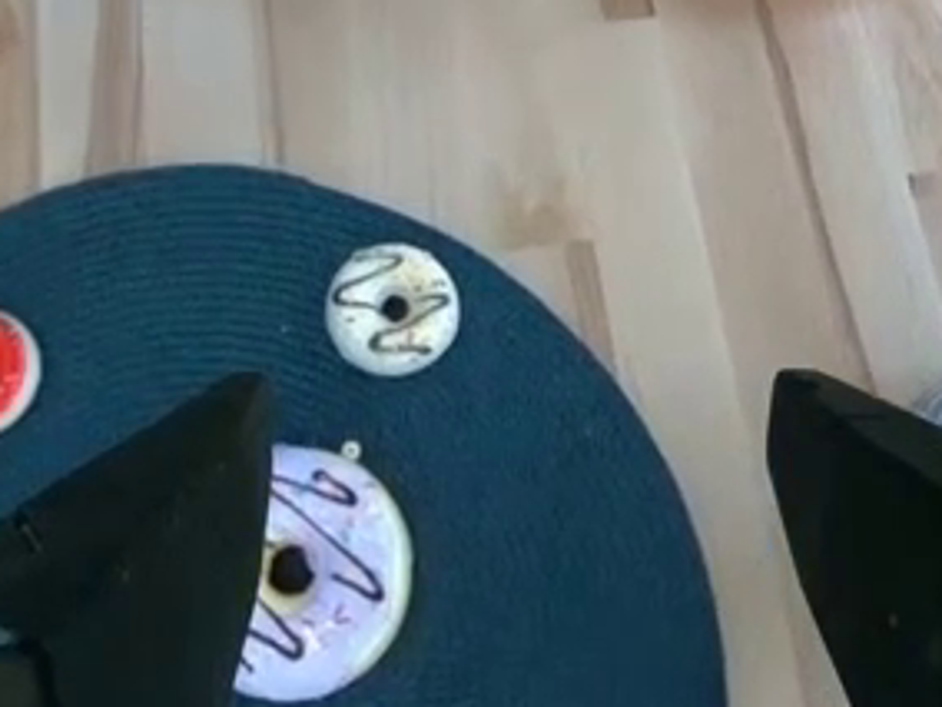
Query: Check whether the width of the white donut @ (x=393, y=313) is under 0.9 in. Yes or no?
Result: No
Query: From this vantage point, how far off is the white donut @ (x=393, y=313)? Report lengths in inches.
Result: 15.8 in
